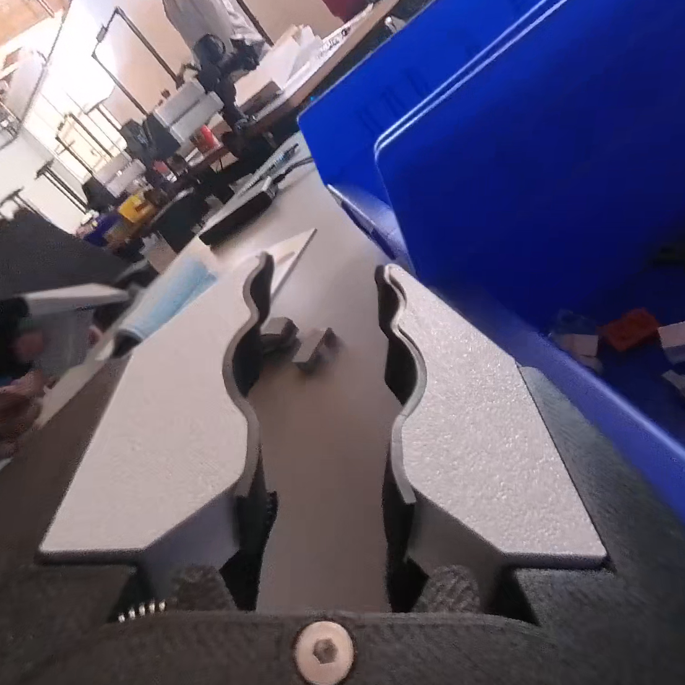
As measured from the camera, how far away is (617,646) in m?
0.059

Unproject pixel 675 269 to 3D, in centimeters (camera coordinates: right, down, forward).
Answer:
(12.5, -2.9, 19.1)

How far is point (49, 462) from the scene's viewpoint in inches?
2.93

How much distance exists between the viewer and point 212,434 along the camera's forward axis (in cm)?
8.0

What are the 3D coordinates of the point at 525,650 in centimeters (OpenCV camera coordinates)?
(1.9, 3.1, 5.4)

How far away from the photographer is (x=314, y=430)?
266 millimetres

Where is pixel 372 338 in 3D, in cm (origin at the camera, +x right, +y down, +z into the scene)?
(1.7, -0.4, 29.2)

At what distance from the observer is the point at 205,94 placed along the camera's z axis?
4.713ft

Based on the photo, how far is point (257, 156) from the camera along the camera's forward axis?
156.8 centimetres

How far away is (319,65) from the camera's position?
148.8 cm

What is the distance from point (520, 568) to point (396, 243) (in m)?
0.184

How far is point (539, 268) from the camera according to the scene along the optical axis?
0.197 metres

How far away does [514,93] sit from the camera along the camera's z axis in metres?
0.170
